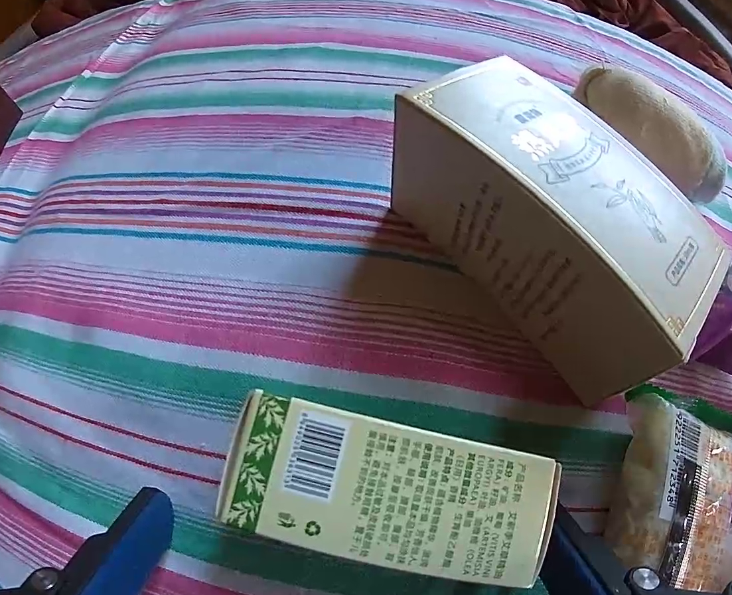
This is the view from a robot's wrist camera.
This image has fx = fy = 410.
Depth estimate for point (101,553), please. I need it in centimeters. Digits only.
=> 6.1
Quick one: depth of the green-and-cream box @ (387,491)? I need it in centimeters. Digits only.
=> 7.3
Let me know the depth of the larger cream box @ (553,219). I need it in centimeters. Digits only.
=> 8.4
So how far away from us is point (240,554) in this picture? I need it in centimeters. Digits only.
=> 9.1
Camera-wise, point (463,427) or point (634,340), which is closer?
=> point (634,340)
